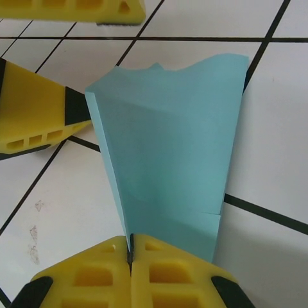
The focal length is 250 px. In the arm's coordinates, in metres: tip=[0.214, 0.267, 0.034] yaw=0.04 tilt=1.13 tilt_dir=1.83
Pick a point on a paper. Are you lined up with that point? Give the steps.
Paper: pixel (171, 141)
Going straight down, the gripper lands at: (156, 265)
Offset right in the image ≈ 0.015 m
Offset up in the image ≈ 0.060 m
Image right, in the arm's axes = (cos(yaw), sin(yaw)) = (cos(0.04), sin(0.04)) = (0.999, 0.040)
Image up, in the arm's axes = (-sin(yaw), cos(yaw)) = (-0.040, 0.999)
Move = offset right * image right + offset up * image up = 0.015 * (0.999, 0.040) + 0.060 * (-0.040, 0.999) = (0.013, 0.061) m
New position = tip + move = (0.214, 0.267) + (0.013, 0.061) = (0.227, 0.328) m
Length of the move = sqrt(0.013^2 + 0.061^2) = 0.062 m
Lined up (within 0.02 m)? 0.062 >= 0.02, so no
